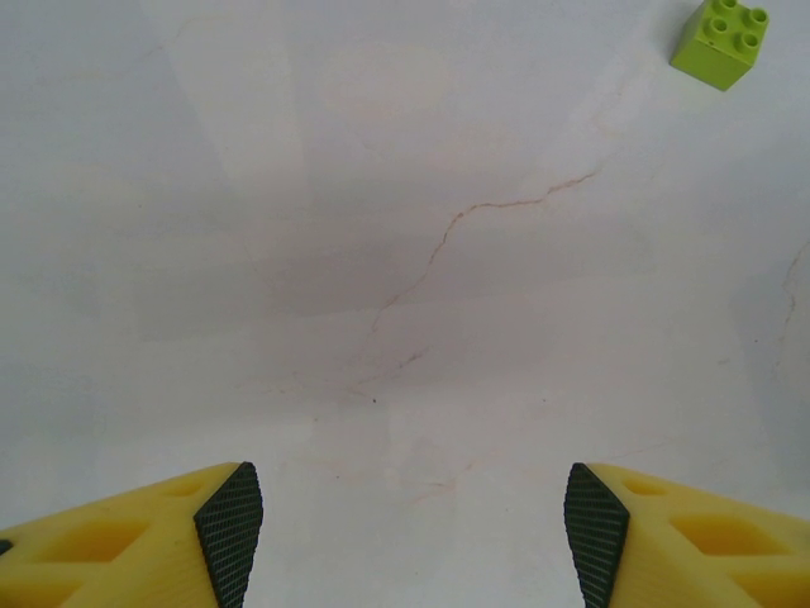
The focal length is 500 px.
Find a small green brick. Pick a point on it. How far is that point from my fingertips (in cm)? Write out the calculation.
Where the fingertips would meet: pixel (414, 488), depth ≈ 9.4 cm
Small green brick: pixel (722, 38), depth ≈ 23.3 cm
Forward = object depth - fingertip depth = 23.3 - 9.4 = 13.9 cm
Right of the fingertips ≈ 14.8 cm
Down from the fingertips ≈ -16.0 cm
Distance = sqrt(forward^2 + right^2 + down^2) = sqrt(13.9^2 + 14.8^2 + (-16.0)^2) = 25.9 cm
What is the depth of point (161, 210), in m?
0.204
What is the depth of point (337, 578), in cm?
17.8
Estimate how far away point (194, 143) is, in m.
0.213
